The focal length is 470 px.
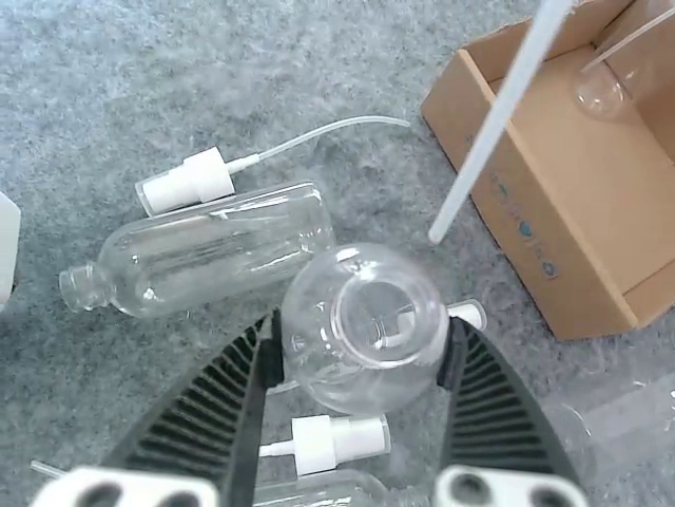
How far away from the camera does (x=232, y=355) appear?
0.114 metres

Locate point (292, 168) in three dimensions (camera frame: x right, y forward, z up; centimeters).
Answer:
(-3.0, 25.9, 4.7)

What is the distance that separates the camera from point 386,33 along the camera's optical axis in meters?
0.298

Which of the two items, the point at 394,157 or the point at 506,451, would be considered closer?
the point at 506,451

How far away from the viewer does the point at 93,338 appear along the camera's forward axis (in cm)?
21.5

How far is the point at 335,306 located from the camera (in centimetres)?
12.6

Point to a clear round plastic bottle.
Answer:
(364, 318)

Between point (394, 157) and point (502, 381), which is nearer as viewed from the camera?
point (502, 381)

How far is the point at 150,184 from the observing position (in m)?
0.227

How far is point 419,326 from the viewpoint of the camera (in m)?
0.126

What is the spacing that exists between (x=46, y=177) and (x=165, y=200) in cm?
5.8

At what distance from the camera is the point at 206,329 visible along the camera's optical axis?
225 millimetres

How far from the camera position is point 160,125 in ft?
0.819

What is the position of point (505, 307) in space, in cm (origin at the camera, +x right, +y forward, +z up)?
(8.6, 26.0, -2.9)

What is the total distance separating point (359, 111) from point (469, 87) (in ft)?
0.220

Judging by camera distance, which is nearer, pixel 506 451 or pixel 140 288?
pixel 506 451

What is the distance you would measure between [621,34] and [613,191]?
102 mm

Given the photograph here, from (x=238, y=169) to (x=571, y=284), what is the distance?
17.9cm
